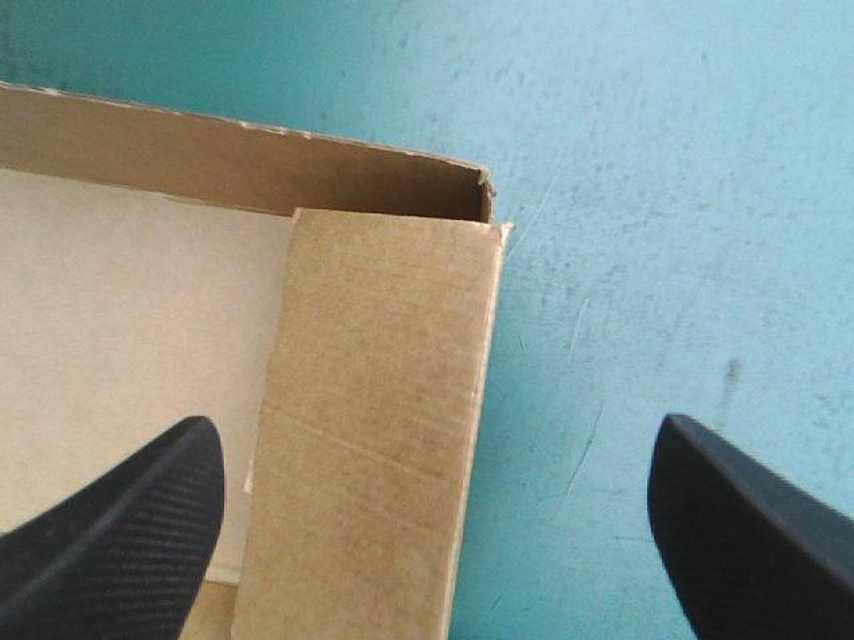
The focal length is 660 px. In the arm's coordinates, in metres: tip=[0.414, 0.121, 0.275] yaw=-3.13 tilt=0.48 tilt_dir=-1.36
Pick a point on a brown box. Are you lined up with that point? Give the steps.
Brown box: at (150, 263)
Spot straight below the gripper: (454, 422)
Error right in the image: about -0.157 m
Error up in the image: about 0.064 m
Image right, in the arm's axes = (cos(yaw), sin(yaw)) = (cos(-3.13), sin(-3.13)) = (-1.000, -0.012)
Image up, in the arm's axes = (-sin(yaw), cos(yaw)) = (0.012, -1.000)
Move = error right * image right + error up * image up = -0.157 * (-1.000, -0.012) + 0.064 * (0.012, -1.000) = (0.158, -0.062) m
New position = tip + move = (0.414, 0.121) + (0.158, -0.062) = (0.572, 0.059) m
Length of the move = sqrt(0.158^2 + (-0.062)^2) = 0.170 m
Lined up (within 0.02 m)? 0.170 >= 0.02, so no
